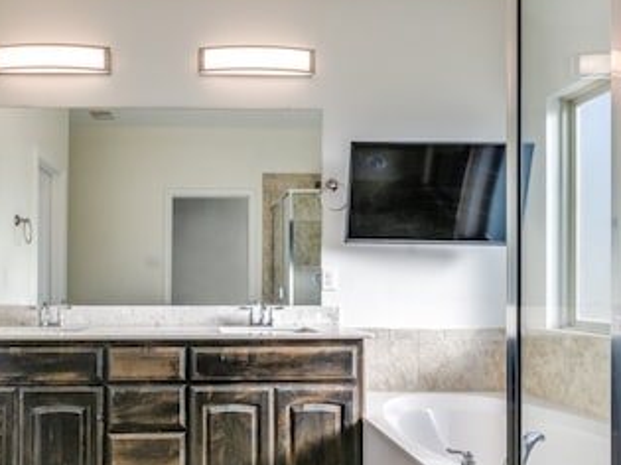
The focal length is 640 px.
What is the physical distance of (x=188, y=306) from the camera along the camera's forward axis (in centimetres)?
312

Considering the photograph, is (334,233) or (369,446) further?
(334,233)

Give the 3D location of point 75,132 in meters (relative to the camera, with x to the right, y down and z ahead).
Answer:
(-1.19, -0.50, 3.13)

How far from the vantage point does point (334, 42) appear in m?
3.33

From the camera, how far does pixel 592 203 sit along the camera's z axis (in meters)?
1.45

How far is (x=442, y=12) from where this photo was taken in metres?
3.44

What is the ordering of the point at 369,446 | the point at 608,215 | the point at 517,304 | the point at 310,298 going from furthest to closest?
1. the point at 310,298
2. the point at 369,446
3. the point at 517,304
4. the point at 608,215

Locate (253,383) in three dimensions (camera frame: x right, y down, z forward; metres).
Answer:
(-0.25, 0.64, 2.66)

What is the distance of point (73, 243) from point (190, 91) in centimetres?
96

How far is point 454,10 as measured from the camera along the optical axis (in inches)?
136

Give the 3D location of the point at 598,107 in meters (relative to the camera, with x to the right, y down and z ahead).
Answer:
(0.58, -0.25, 1.43)

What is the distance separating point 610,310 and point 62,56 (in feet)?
8.77

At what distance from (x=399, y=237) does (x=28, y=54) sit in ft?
6.66

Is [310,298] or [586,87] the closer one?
[586,87]

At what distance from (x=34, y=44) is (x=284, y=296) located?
5.78ft

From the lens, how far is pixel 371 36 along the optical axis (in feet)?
11.1

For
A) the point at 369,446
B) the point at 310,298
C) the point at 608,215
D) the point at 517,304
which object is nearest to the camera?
the point at 608,215

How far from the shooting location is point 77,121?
313 centimetres

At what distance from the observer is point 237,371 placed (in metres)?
2.65

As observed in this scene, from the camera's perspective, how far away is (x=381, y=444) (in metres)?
2.48

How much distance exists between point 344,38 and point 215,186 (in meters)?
0.99

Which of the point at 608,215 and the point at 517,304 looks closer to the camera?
the point at 608,215

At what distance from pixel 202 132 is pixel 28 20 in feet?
3.34
